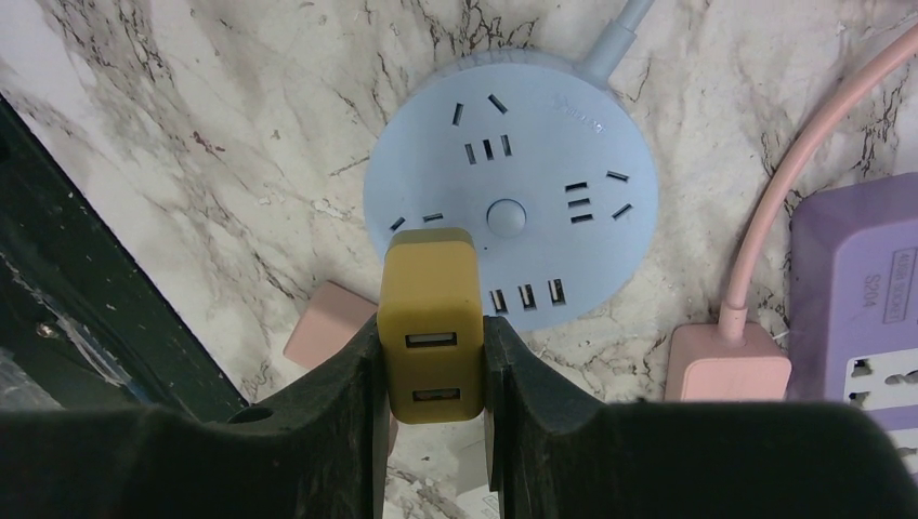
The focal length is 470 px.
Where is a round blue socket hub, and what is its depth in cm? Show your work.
Pixel: (511, 159)
Opposite edges: (394, 116), (646, 249)
Size in pixels = sqrt((646 - 394)**2 + (249 - 116)**2) = 285 px
Real size ~ 10.3 cm
Depth = focal length * real size / size in pixels = 470 * 10.3 / 285 = 17.0 cm
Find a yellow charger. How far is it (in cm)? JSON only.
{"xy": [429, 316], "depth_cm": 11.1}
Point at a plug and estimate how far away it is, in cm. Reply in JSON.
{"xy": [718, 370], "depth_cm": 20.3}
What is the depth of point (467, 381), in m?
0.12
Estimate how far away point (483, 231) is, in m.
0.18
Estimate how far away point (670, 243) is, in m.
0.20
